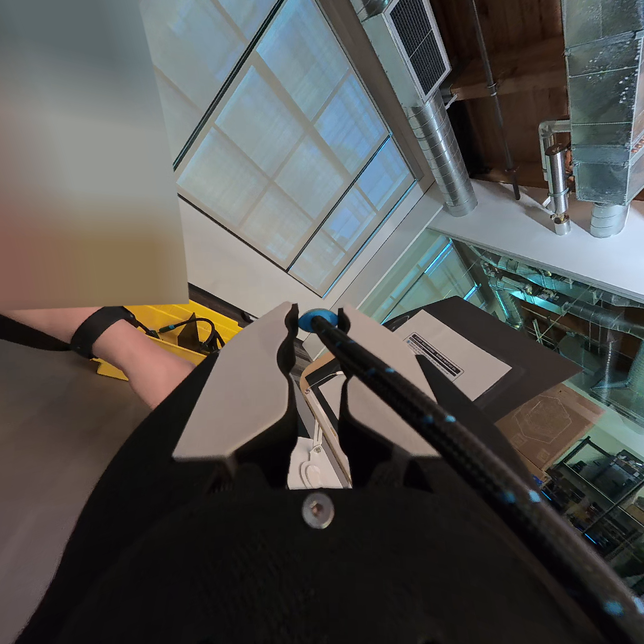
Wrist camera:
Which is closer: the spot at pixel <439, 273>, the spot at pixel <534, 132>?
the spot at pixel <534, 132>
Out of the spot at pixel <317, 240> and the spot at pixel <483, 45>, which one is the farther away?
the spot at pixel <317, 240>
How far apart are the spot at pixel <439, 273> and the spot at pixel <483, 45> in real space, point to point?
328 cm
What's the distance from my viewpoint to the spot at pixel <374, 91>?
281 cm
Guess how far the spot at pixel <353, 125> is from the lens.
298 cm
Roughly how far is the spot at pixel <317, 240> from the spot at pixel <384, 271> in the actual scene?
98 cm
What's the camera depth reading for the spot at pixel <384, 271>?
364 cm
